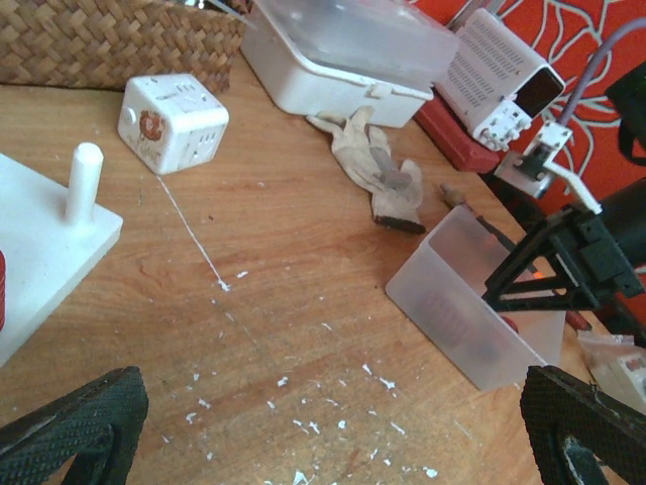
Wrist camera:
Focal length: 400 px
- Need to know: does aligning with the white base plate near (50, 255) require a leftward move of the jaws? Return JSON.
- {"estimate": true}
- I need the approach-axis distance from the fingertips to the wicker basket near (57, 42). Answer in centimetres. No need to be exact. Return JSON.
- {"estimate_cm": 24}
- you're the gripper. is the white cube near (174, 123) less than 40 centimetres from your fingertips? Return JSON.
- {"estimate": true}
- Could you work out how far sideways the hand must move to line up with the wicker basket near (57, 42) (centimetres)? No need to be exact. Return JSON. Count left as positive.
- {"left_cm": 20}
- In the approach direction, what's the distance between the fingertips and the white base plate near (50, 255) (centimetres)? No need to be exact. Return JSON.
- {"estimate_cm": 12}
